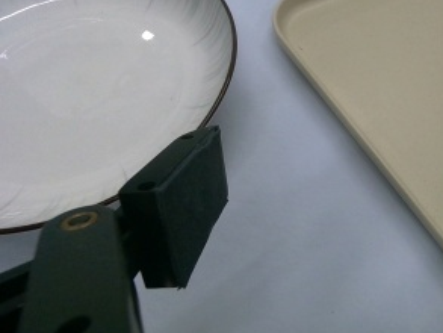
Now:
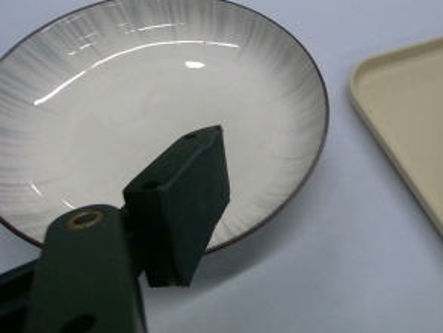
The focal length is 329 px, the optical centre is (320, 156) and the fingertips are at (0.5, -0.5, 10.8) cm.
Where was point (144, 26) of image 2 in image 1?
out of view
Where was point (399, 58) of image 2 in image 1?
out of view
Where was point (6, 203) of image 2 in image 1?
out of view
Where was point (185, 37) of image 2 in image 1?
out of view
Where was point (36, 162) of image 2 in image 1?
out of view
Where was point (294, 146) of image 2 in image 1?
[206, 92]
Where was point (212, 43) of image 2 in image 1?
out of view
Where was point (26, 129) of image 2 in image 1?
out of view
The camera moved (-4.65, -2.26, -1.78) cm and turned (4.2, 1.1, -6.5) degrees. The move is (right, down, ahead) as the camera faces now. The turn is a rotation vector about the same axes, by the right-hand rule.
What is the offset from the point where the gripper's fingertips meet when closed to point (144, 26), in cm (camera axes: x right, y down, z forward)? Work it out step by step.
Match in image 1: out of view, so can't triangulate
Depth ≈ 22.4 cm
Right of the camera = (x − centre x) × depth ÷ focal length = (144 − 320) × 22.4 ÷ 329 = -12.0 cm
Down from the camera = (y − centre y) × depth ÷ focal length = (26 − 156) × 22.4 ÷ 329 = -8.9 cm
From the fingertips = (right, down, depth) − fingertips = (-12.0, -8.9, 22.4) − (0.5, -0.5, 10.8) = (-12.5, -8.4, 11.6) cm
If I closed now, would that point be between the fingertips? no
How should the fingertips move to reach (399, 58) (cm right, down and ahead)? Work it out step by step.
Match in image 1: out of view, so can't triangulate
Depth ≈ 26.4 cm
Right of the camera = (x − centre x) × depth ÷ focal length = (399 − 320) × 26.4 ÷ 329 = 6.3 cm
Down from the camera = (y − centre y) × depth ÷ focal length = (58 − 156) × 26.4 ÷ 329 = -7.9 cm
From the fingertips = (right, down, depth) − fingertips = (6.3, -7.9, 26.4) − (0.5, -0.5, 10.8) = (5.8, -7.4, 15.6) cm
If I closed now, would that point be between the fingertips? no
